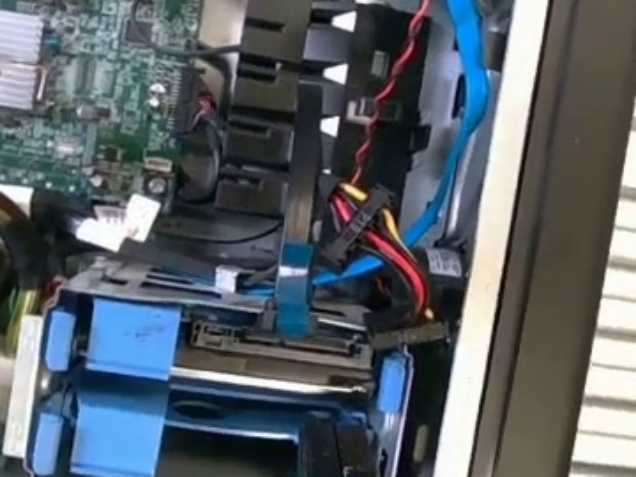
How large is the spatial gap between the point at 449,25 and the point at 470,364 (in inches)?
5.31

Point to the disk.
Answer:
(246,387)

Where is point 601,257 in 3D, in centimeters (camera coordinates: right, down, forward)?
(8.6, 0.6, 21.5)

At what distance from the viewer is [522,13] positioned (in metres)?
0.208

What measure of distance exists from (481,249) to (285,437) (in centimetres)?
9.5

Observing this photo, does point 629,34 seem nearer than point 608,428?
Yes

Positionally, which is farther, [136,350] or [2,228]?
[2,228]

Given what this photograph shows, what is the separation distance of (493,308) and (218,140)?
17.0 centimetres

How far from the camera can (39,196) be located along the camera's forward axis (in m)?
0.281

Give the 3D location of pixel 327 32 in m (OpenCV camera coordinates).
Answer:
(0.003, -0.079, 0.269)

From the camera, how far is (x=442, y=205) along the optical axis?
0.785 ft

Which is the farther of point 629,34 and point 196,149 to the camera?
point 196,149

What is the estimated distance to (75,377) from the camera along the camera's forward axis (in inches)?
8.72

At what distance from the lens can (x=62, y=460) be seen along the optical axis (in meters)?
0.228

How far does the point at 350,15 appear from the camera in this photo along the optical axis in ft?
0.879

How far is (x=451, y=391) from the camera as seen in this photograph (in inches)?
8.24

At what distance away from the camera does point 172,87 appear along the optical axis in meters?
0.336
